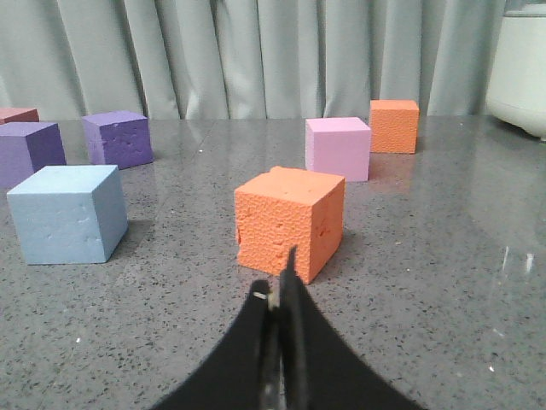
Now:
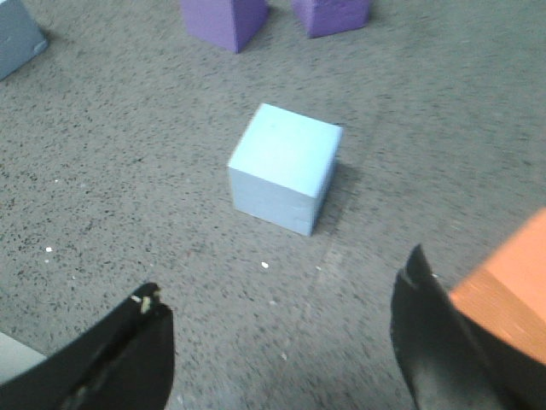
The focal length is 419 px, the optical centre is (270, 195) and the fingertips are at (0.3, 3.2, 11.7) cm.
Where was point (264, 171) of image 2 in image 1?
[43, 190]
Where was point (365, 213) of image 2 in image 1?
[161, 239]
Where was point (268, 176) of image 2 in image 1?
[47, 191]
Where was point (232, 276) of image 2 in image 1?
[19, 304]
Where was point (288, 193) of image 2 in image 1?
[69, 201]
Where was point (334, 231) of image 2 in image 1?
[132, 254]
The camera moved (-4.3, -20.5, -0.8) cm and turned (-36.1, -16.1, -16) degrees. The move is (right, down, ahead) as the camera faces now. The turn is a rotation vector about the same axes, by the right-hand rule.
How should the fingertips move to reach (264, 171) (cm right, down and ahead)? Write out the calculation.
Match in image 1: (43, 190)
Lens distortion: small
With the camera's turn undone = (43, 190) rotated by (36.1, 16.1, 16) degrees = (192, -161)
Disparity in y = -161 - 171 = -332 px
Pixels from centre = -161 - 195 = -356 px
Depth = (focal length × move down - pixels from centre × move ahead) / disparity = (419 × (-20.5) - (-356) × (-0.8)) / (-332) = (-8589.5 - 284.8) / (-332) = -8874.3 / (-332) = 26.7 cm
Right of the camera = (x - centre x) × depth / focal length = (264 - 270) × 26.7 / 419 = -0.4 cm
Down from the camera = (y - centre y) × depth / focal length = (171 - 195) × 26.7 / 419 = -1.5 cm
Offset = (right, down, depth) - fingertips = (-0.4, -1.5, 26.7) - (0.3, 3.2, 11.7) = (-0.7, -4.7, 15.0) cm
If I closed now, would that point be between the fingertips? no
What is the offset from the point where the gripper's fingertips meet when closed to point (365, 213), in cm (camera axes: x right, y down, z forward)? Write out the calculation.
Match in image 1: (161, 239)
Lens distortion: small
With the camera's turn undone = (161, 239) rotated by (36.1, 16.1, 16) degrees = (309, -63)
Disparity in y = -63 - 213 = -276 px
Pixels from centre = -63 - 195 = -258 px
Depth = (focal length × move down - pixels from centre × move ahead) / disparity = (419 × (-20.5) - (-258) × (-0.8)) / (-276) = (-8589.5 - 206.4) / (-276) = -8795.9 / (-276) = 31.9 cm
Right of the camera = (x - centre x) × depth / focal length = (365 - 270) × 31.9 / 419 = 7.2 cm
Down from the camera = (y - centre y) × depth / focal length = (213 - 195) × 31.9 / 419 = 1.4 cm
Offset = (right, down, depth) - fingertips = (7.2, 1.4, 31.9) - (0.3, 3.2, 11.7) = (6.9, -1.8, 20.2) cm
If I closed now, would that point be between the fingertips? no
